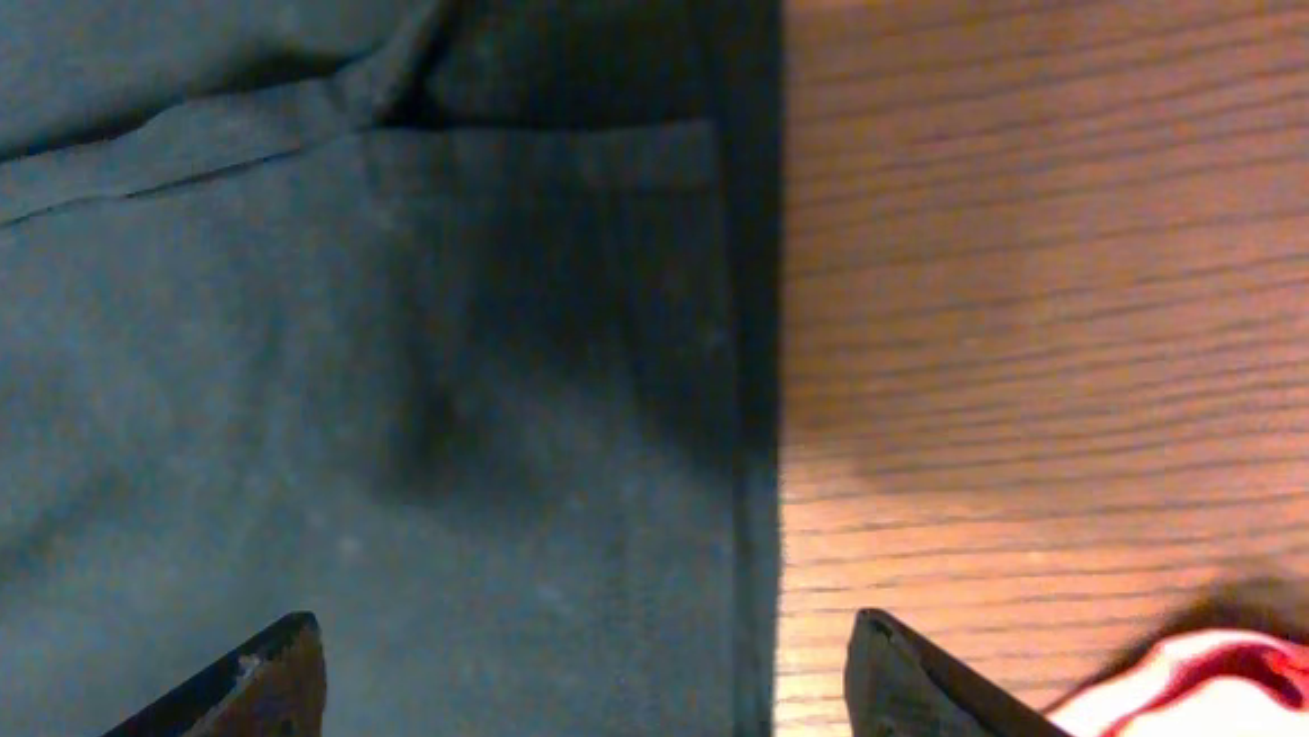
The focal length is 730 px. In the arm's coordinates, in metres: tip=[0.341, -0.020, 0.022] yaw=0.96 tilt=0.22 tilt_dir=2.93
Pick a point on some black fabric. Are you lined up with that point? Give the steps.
Black fabric: at (309, 339)
Going straight down, the gripper lands at: (598, 557)
Error right in the image ≈ -0.049 m
Error up in the image ≈ 0.038 m
Image right, in the arm's axes = (cos(yaw), sin(yaw)) = (cos(0.96), sin(0.96)) = (0.574, 0.819)
Image up, in the arm's axes = (-sin(yaw), cos(yaw)) = (-0.819, 0.574)
Move = error right · image right + error up · image up = -0.049 · (0.574, 0.819) + 0.038 · (-0.819, 0.574) = (-0.059, -0.018) m
Target = tip + move = (0.341, -0.020) + (-0.059, -0.018) = (0.282, -0.038) m
Length of the move = √((-0.059)² + (-0.018)²) = 0.062 m
Lined up (within 0.02 m)? 0.062 ≥ 0.02, so no
